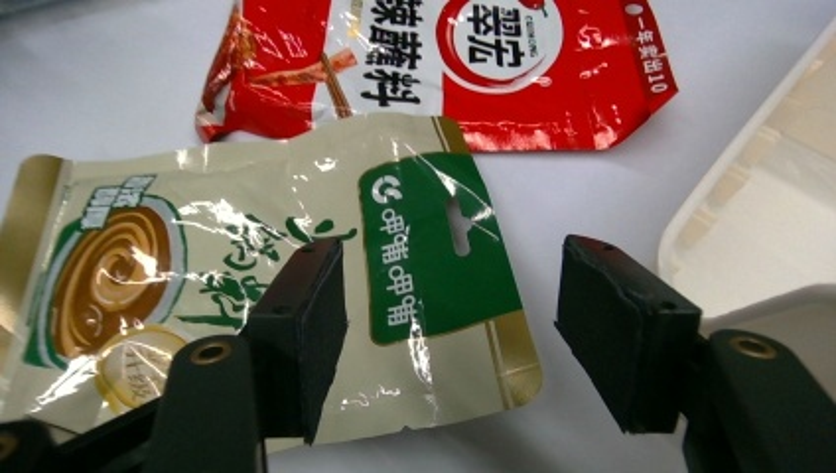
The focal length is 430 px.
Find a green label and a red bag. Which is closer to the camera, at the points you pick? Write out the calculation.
Green label: at (442, 286), depth ≈ 14.0 cm
Red bag: at (545, 71), depth ≈ 20.4 cm
Compare the depths: 14.0 < 20.4
Answer: green label
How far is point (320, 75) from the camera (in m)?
0.20
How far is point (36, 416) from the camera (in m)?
0.12
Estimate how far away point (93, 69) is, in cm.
22.1
